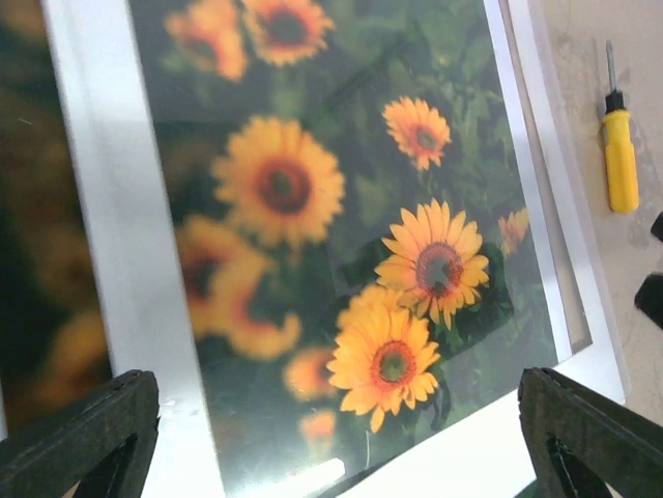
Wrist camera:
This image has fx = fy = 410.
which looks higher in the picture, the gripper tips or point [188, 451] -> the gripper tips
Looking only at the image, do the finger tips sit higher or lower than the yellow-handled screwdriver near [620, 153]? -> lower
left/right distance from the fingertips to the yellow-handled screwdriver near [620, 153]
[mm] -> right by 226 mm
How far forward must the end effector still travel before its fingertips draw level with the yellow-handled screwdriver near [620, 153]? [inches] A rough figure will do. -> 10 in
